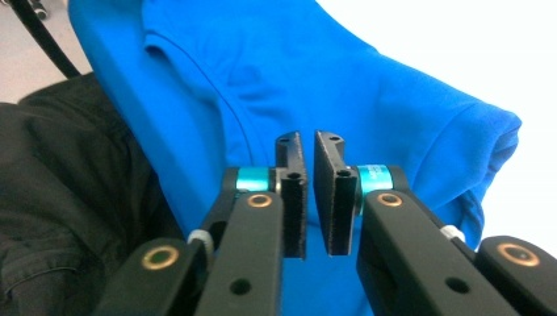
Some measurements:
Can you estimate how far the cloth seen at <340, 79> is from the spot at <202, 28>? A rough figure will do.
11 centimetres

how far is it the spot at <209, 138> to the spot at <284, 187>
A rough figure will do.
10 centimetres

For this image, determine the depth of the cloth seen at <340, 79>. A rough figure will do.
20 centimetres

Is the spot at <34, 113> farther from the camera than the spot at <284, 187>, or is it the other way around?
the spot at <34, 113>

